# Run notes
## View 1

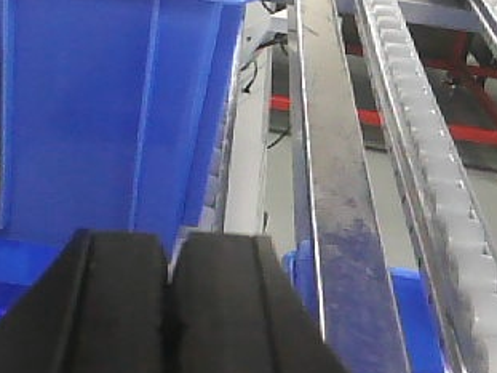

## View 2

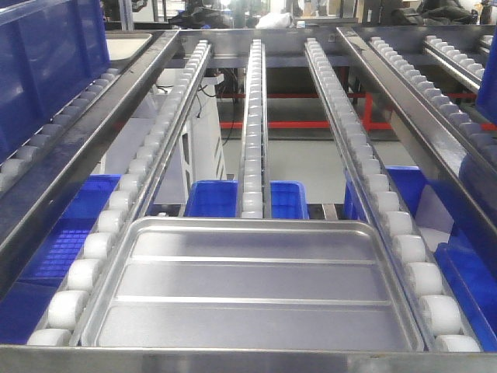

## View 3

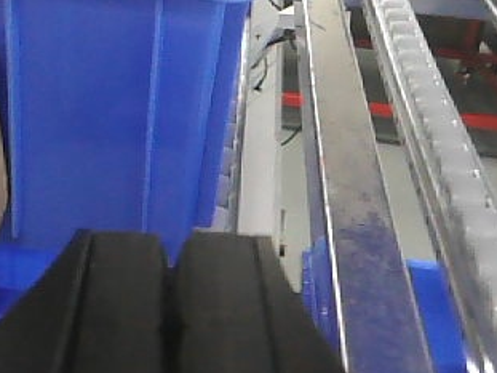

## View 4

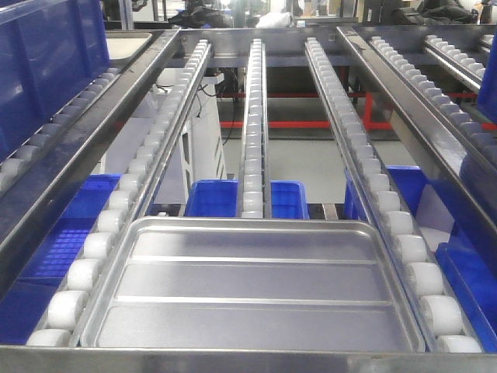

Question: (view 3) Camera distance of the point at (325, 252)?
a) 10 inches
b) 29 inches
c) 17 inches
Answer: c

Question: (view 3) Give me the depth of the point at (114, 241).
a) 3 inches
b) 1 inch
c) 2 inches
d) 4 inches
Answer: d

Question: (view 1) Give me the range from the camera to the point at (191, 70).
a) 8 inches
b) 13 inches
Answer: b

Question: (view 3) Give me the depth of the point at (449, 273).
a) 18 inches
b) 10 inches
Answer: a

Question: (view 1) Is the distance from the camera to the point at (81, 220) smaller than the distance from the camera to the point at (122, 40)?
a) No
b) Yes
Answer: a

